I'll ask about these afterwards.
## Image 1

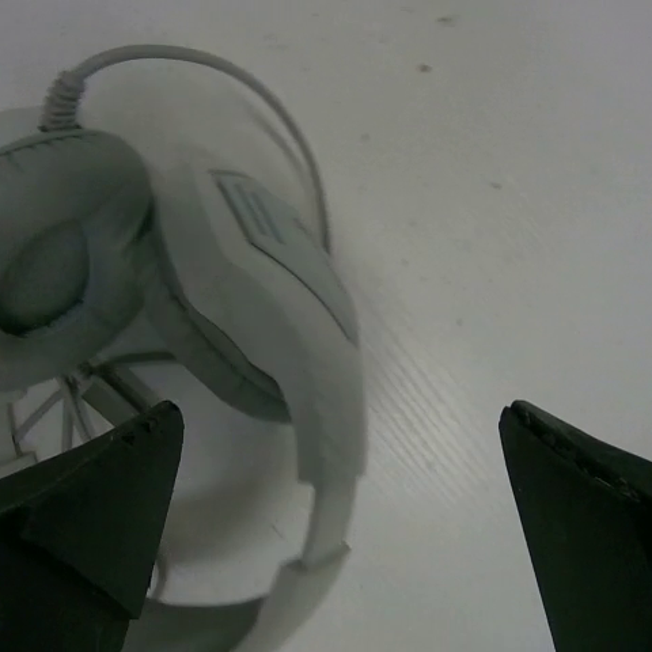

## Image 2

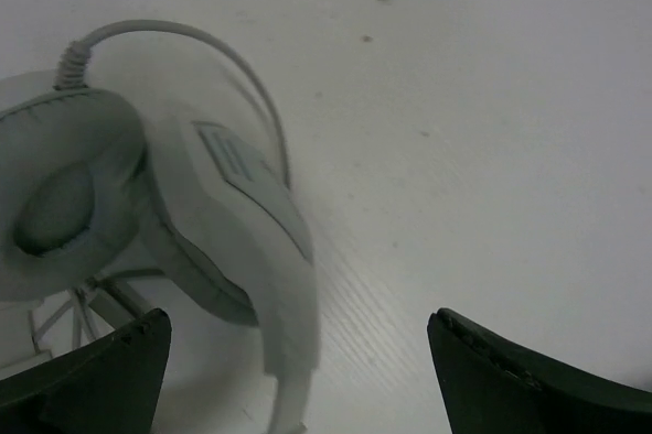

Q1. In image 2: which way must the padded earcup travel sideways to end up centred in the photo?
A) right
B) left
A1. A

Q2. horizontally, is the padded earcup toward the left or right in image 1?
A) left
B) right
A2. A

